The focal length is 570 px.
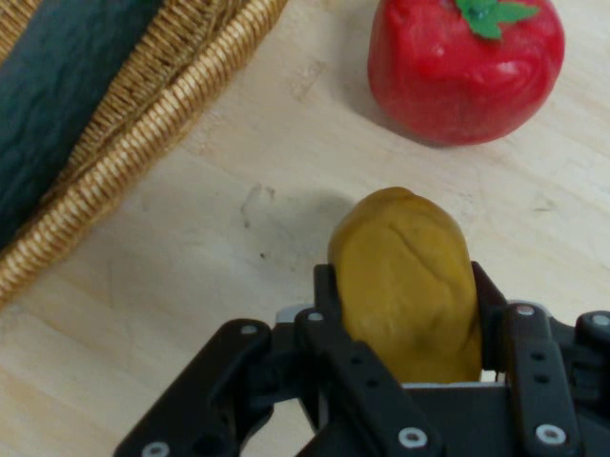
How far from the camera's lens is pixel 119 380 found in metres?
0.245

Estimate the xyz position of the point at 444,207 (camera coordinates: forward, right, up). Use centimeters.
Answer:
(26.4, 6.4, 0.9)

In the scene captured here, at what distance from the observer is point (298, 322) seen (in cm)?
14.3

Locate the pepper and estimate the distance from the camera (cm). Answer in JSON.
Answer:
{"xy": [466, 67], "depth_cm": 21.6}

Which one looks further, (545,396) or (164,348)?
(164,348)

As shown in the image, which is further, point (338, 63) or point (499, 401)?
point (338, 63)

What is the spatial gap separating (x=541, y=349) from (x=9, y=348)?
217mm

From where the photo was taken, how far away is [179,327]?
0.821ft

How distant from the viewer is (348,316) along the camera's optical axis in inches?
6.47

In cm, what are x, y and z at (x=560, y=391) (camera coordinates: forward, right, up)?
(10.4, 4.6, -2.9)

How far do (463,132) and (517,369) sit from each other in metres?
0.148

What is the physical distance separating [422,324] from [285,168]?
127mm

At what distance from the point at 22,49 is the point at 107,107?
0.066 metres

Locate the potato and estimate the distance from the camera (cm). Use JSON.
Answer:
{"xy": [408, 286], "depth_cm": 16.8}

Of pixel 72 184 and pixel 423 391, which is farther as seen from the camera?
pixel 72 184

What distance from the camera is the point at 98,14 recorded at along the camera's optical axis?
0.699 feet

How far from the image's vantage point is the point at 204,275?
0.255 meters

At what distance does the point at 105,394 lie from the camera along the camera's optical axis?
0.798 feet

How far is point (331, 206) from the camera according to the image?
0.264 meters

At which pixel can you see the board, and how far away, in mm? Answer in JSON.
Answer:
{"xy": [191, 314], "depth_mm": 252}
